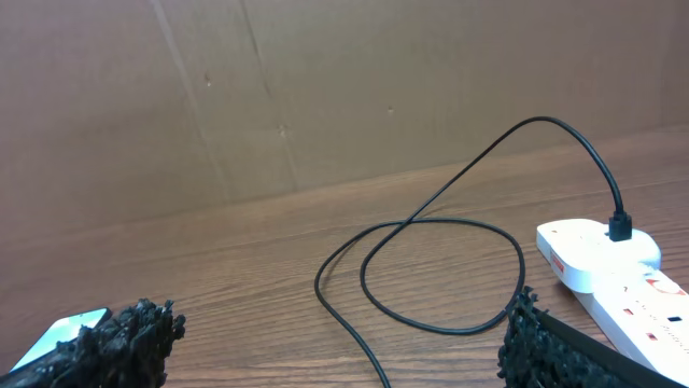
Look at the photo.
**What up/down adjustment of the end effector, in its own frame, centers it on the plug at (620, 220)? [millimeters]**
59 millimeters down

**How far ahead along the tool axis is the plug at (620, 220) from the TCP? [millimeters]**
164 millimeters

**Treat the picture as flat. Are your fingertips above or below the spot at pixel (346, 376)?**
Above

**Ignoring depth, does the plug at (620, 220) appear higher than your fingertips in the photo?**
Yes

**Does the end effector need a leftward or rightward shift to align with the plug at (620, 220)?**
Right

